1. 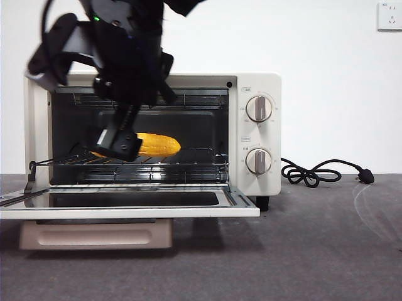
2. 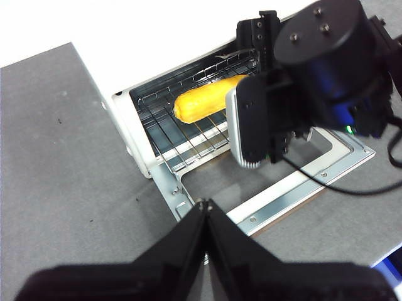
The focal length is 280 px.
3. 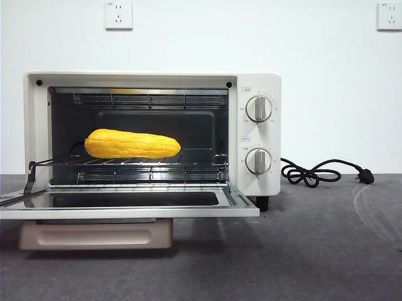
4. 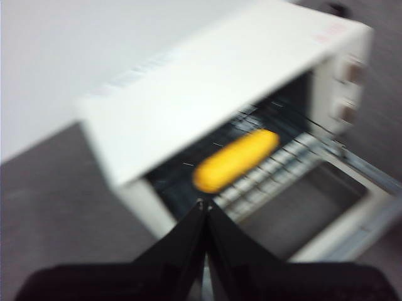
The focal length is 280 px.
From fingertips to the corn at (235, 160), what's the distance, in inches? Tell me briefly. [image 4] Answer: 10.6 in from the fingertips.
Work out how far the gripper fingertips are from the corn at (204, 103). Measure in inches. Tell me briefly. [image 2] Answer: 10.8 in away.
